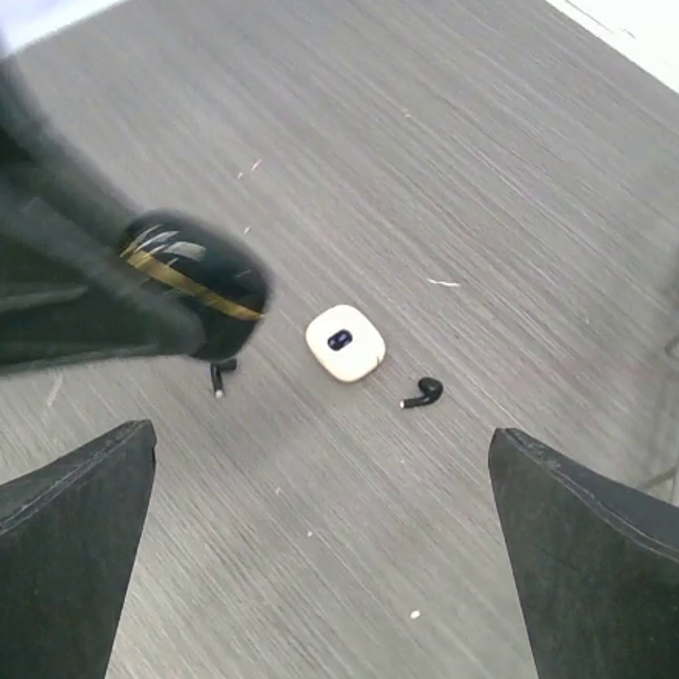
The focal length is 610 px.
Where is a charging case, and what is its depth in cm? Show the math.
Position in the image: (347, 345)
Edge pixels: (318, 315), (373, 370)
Size in the image = √((373 − 318)² + (370 − 315)²) = 78 px
True size ≈ 5.4 cm
Distance = focal length × true size ÷ size in the image = 610 × 5.4 ÷ 78 = 42.2 cm
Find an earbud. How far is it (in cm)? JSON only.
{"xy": [431, 388], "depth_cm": 41.7}
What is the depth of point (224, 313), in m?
0.197
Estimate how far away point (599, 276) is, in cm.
47.4
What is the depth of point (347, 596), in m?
0.367
